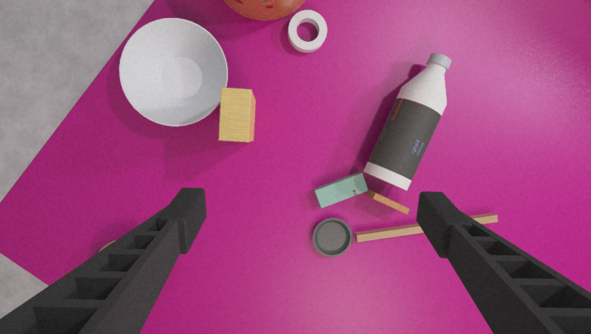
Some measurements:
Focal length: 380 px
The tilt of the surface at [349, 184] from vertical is 90 degrees.
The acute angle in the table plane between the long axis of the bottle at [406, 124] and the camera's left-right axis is 66 degrees.
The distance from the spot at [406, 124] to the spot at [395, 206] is 5 inches.
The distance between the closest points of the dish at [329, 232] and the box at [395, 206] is 2 inches.
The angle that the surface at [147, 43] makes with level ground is 48 degrees.
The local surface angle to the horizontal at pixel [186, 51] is 46 degrees.
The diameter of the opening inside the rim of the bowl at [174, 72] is 5 inches.
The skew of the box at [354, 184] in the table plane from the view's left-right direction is 20 degrees.
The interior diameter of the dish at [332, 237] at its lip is 2 inches.
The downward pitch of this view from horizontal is 84 degrees.
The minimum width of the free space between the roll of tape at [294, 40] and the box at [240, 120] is 4 inches.
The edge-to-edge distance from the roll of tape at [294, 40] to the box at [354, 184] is 7 inches.
